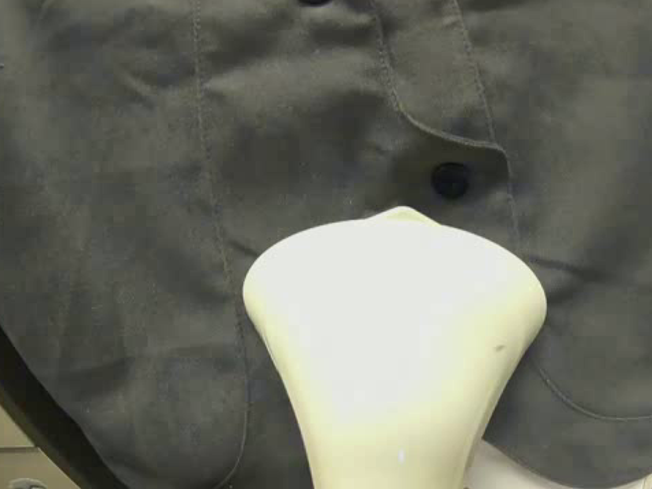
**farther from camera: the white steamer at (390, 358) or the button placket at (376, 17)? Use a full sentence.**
Looking at the white steamer at (390, 358) and the button placket at (376, 17), the one further back is the button placket.

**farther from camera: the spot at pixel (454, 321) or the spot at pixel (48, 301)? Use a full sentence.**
Looking at the spot at pixel (454, 321) and the spot at pixel (48, 301), the one further back is the spot at pixel (48, 301).

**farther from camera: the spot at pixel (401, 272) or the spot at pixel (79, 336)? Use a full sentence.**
Looking at the spot at pixel (401, 272) and the spot at pixel (79, 336), the one further back is the spot at pixel (79, 336).

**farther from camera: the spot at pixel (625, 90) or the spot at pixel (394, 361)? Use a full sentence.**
Looking at the spot at pixel (625, 90) and the spot at pixel (394, 361), the one further back is the spot at pixel (625, 90).

